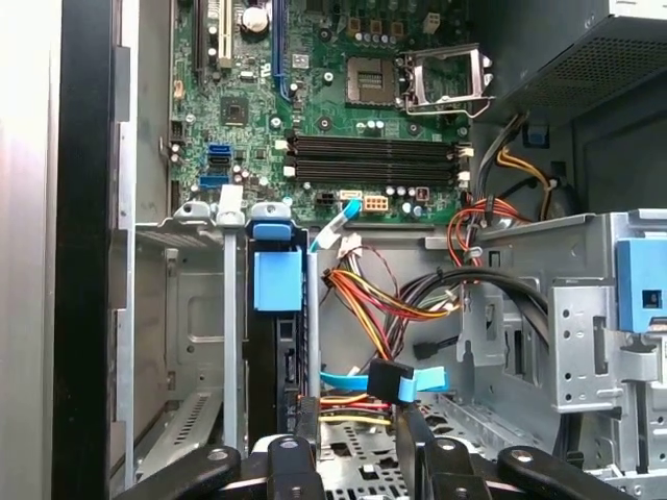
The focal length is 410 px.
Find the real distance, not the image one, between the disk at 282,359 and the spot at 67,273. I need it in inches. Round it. Straight line: 4 inches.
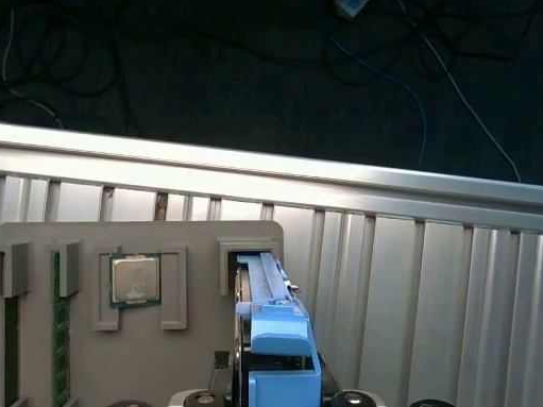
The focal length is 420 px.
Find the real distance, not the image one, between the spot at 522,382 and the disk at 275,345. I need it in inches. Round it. Straight line: 12 inches.
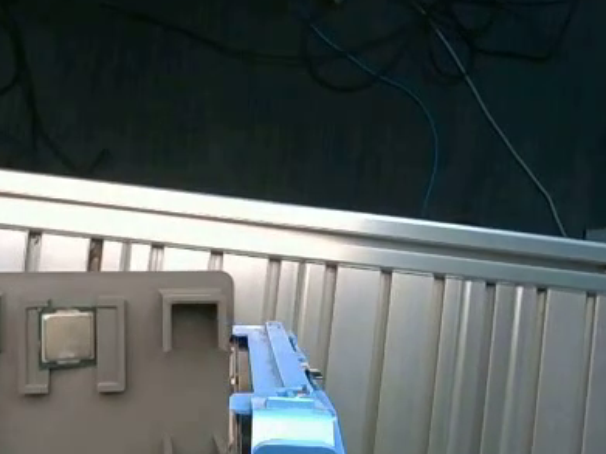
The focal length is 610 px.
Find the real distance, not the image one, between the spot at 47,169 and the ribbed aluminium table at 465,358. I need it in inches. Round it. Straight line: 39 inches.
